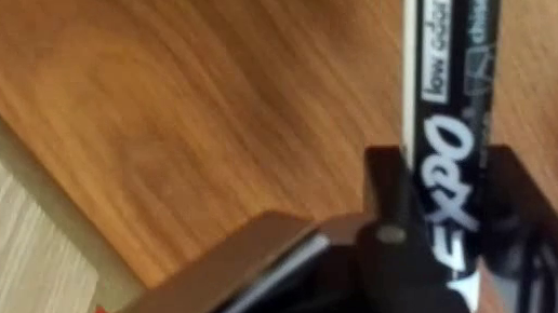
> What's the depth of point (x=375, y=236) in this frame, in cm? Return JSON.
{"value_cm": 13}
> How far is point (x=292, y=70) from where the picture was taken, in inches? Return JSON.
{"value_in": 8}
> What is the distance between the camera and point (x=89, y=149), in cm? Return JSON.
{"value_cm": 23}
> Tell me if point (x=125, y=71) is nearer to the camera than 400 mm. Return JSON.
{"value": true}
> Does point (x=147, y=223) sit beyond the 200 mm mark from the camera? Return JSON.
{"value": true}
